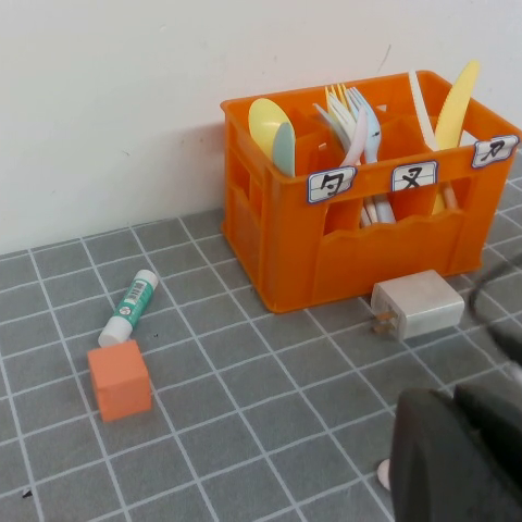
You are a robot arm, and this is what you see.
Operator: Any idea how wide the white charger block is?
Robot: 6.7 centimetres
Operator: From where this photo was taken, how far away is the white charger block?
Robot: 51.7 centimetres
